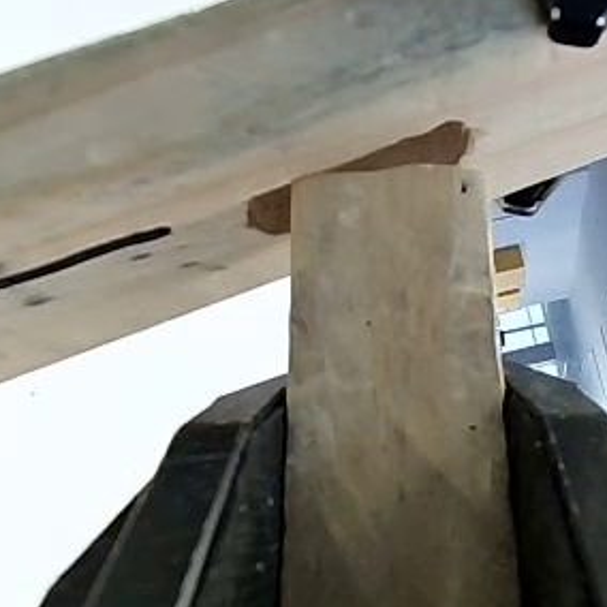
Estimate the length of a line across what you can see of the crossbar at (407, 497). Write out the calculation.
True span: about 2.7 cm
Opposite edges: (285, 497), (507, 497)
Apparent span = 507 - 285 = 222 px
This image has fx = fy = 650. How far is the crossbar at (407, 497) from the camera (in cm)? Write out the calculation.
Depth = focal length * true span / apparent span = 650 * 2.7 / 222 = 7.9 cm
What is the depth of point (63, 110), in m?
0.07
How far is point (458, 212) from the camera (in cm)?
9.2
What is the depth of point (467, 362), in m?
0.08
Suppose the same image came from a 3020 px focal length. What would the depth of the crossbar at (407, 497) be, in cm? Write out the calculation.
Depth = focal length * true span / apparent span = 3020 * 2.7 / 222 = 36.7 cm
